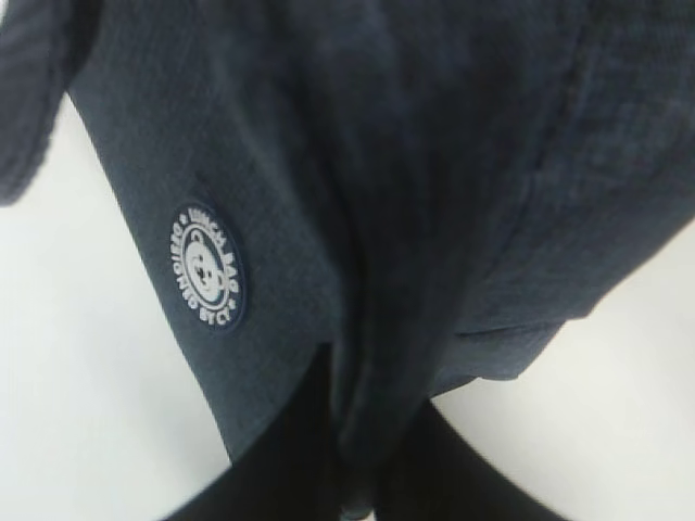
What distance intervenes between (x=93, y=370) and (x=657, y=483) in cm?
21.7

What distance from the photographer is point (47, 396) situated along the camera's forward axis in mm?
202

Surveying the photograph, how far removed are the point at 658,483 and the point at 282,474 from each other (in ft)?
0.622

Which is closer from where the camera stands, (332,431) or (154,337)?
(332,431)

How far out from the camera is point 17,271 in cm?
21.7

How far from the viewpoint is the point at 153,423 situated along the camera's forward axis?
0.658 feet

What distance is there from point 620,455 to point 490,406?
0.168ft

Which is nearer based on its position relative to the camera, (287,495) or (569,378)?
(287,495)

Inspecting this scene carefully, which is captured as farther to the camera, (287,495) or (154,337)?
(154,337)

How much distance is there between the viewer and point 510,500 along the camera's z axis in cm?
6.6

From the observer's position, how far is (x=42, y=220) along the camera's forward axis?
225mm

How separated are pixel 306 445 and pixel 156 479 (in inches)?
5.58

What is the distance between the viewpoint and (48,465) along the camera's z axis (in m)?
0.194

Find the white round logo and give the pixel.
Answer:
[206,267]

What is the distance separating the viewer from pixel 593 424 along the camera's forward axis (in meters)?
0.208

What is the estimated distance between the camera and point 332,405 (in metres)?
0.092

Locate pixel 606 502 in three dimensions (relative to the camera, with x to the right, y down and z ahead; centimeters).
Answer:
(9.5, 9.5, 19.9)

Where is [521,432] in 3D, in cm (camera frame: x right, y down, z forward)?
(6.6, 7.2, 20.6)
